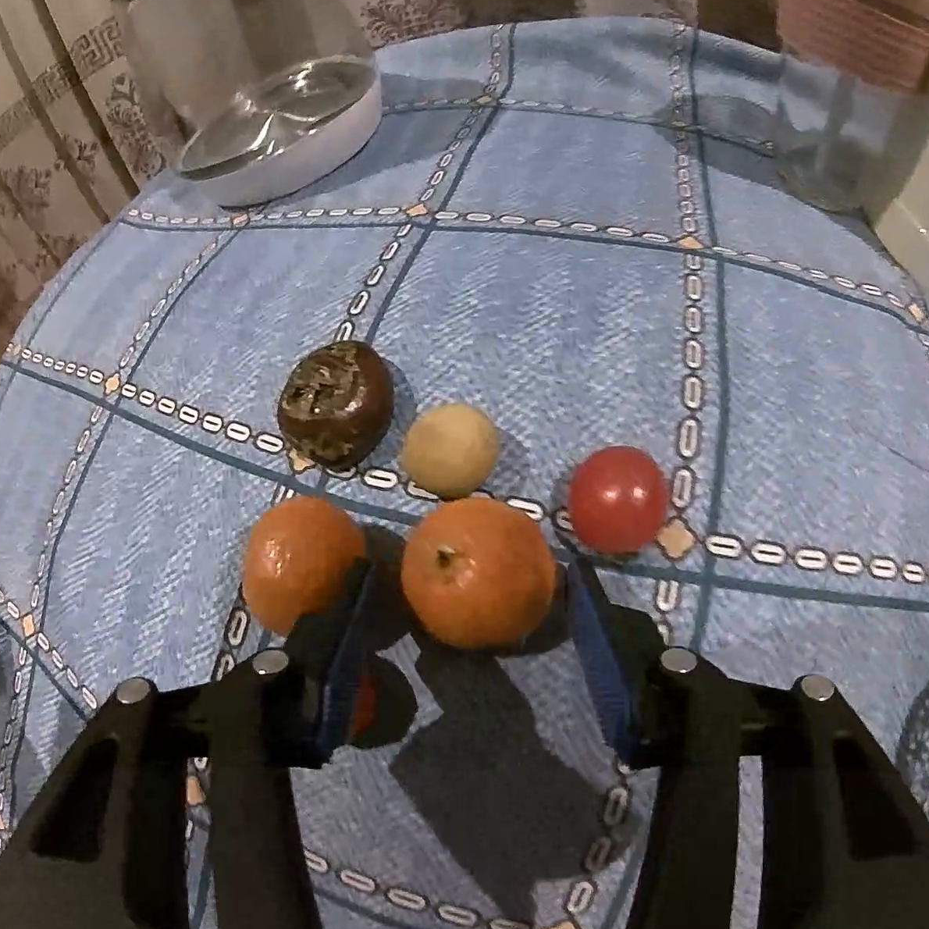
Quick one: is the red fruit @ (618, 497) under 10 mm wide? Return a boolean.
false
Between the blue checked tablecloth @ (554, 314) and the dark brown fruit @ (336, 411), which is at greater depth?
Given the blue checked tablecloth and the dark brown fruit @ (336, 411), the farther one from the lens is the blue checked tablecloth.
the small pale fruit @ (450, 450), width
To fit around the small pale fruit @ (450, 450), the fingers should spread 27 mm.
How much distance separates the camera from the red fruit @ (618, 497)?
Relative to the camera, the red fruit @ (618, 497) sits at a depth of 119 mm.
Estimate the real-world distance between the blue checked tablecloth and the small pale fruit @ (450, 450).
Measured in 3D, the distance from the blue checked tablecloth to the small pale fruit @ (450, 450) is 71 mm.
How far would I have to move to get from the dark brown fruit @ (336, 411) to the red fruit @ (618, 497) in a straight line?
The dark brown fruit @ (336, 411) and the red fruit @ (618, 497) sit about 88 mm from each other.
